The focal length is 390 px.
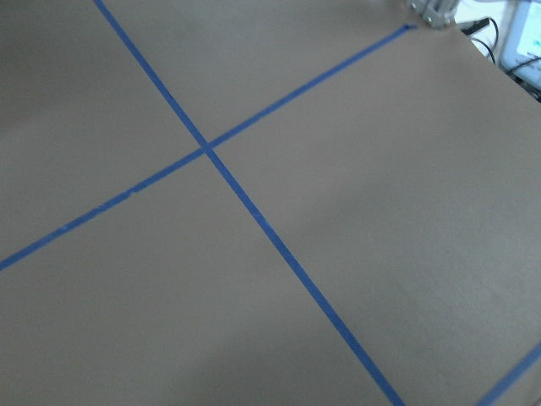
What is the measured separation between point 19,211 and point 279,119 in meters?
0.325

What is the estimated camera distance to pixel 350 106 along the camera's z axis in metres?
0.511

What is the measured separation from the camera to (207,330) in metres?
0.397

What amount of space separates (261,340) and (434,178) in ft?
0.913

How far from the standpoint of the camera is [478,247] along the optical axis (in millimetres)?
438

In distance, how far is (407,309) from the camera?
0.409 meters

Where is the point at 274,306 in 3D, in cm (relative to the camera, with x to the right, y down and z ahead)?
(0.3, 11.0, 40.8)

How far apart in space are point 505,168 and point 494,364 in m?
0.232

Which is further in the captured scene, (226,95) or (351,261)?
(226,95)

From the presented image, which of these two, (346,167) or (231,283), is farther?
(346,167)

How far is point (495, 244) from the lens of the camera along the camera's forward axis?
1.443 ft

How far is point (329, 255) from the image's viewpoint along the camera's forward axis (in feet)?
1.415

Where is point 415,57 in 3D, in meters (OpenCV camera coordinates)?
(0.201, -0.201, 0.547)

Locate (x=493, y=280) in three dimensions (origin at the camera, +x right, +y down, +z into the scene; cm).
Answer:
(24.1, 8.5, 42.3)

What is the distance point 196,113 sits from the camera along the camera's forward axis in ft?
1.647

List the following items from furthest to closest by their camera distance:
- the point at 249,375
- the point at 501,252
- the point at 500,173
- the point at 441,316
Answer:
the point at 500,173 > the point at 501,252 > the point at 441,316 > the point at 249,375

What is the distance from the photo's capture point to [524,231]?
0.447m

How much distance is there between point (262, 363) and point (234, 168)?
22.0 cm

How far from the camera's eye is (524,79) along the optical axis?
637 mm

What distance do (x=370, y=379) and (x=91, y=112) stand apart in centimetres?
45.1

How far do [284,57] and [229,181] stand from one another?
203mm

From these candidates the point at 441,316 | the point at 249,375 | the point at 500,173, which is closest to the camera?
the point at 249,375

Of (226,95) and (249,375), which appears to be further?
(226,95)
